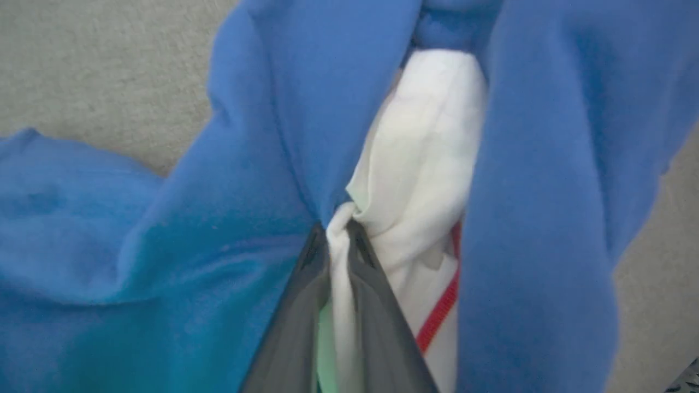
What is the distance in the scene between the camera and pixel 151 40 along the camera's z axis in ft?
0.410

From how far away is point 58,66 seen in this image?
0.115 m

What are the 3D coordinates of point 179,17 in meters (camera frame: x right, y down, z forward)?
(-0.084, -0.088, 0.131)

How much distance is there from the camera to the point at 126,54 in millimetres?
121

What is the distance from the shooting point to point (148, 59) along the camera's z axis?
12.2cm

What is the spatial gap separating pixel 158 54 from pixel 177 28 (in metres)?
0.018

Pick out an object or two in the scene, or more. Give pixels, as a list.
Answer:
- shirt (262, 137)

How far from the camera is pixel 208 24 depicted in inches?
5.19

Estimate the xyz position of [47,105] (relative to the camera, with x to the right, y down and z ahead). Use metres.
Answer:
(-0.128, -0.037, 0.108)

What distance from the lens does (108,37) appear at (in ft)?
0.403

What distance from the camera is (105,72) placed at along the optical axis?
117 millimetres

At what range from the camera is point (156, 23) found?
129mm
